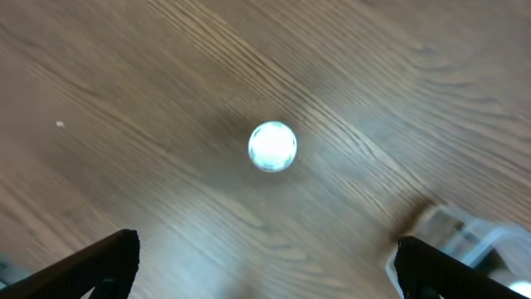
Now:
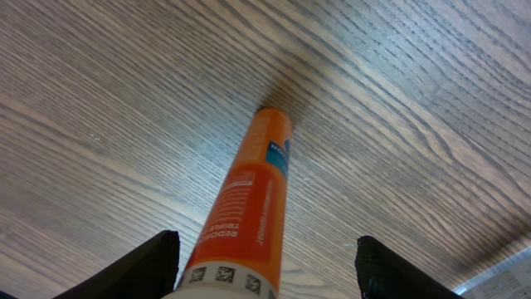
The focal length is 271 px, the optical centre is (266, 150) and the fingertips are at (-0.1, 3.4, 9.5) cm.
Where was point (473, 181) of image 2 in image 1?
[389, 172]
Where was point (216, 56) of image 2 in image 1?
[250, 96]
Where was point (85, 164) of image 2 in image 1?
[155, 158]
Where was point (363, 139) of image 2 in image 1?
[326, 145]
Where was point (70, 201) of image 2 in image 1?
[133, 187]
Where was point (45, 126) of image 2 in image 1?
[138, 132]
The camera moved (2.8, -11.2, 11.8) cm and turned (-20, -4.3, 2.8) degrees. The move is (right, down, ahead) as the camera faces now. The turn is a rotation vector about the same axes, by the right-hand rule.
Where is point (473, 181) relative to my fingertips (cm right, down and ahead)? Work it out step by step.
Match in image 1: (389, 172)
Lens distortion: small
Corrected for the turn = (389, 172) rotated by (20, 4.3, -2.8) degrees = (419, 67)
Parallax in y = 67 - 181 = -114 px
Pixels from centre = 67 - 150 = -83 px
Depth = (focal length * move down - pixels from centre * move ahead) / parallax = (271 * (-11.2) - (-83) * 11.8) / (-114) = (-3035.2 - (-979.4)) / (-114) = -2055.8 / (-114) = 18.0 cm
Right of the camera ≈ 13.9 cm
Down from the camera ≈ 2.1 cm
Offset = (right, down, depth) - fingertips = (13.9, 2.1, 18.0) - (-0.1, 3.4, 9.5) = (14.0, -1.3, 8.5) cm
Between the fingers? no
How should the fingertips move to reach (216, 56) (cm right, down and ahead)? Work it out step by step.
Match in image 1: (250, 96)
Lens distortion: small
Corrected for the turn = (250, 96) rotated by (20, 4.3, -2.8) degrees = (264, -14)
Parallax in y = -14 - 56 = -70 px
Pixels from centre = -14 - 150 = -164 px
Depth = (focal length * move down - pixels from centre * move ahead) / parallax = (271 * (-11.2) - (-164) * 11.8) / (-70) = (-3035.2 - (-1935.2)) / (-70) = -1100 / (-70) = 15.7 cm
Right of the camera = (x - centre x) * depth / focal length = (216 - 266) * 15.7 / 271 = -2.9 cm
Down from the camera = (y - centre y) * depth / focal length = (56 - 150) * 15.7 / 271 = -5.4 cm
Offset = (right, down, depth) - fingertips = (-2.9, -5.4, 15.7) - (-0.1, 3.4, 9.5) = (-2.8, -8.8, 6.2) cm
Between the fingers? no
